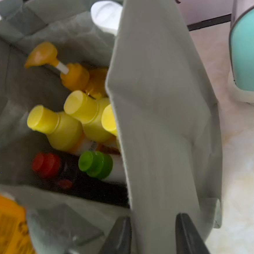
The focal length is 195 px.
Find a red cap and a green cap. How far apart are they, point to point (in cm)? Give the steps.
Red cap: at (45, 163), depth ≈ 26.2 cm
Green cap: at (95, 163), depth ≈ 23.6 cm
Offset in the image plane ≈ 7.4 cm
Depth offset = 26.2 − 23.6 = 2.6 cm
Straight-line distance = √(offset in the image plane² + depth offset²) = √(7.4² + 2.6²) = 7.8 cm
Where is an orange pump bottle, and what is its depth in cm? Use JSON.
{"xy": [75, 75], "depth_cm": 25.7}
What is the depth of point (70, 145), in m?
0.266
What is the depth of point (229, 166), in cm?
34.4
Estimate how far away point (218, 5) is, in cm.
48.3
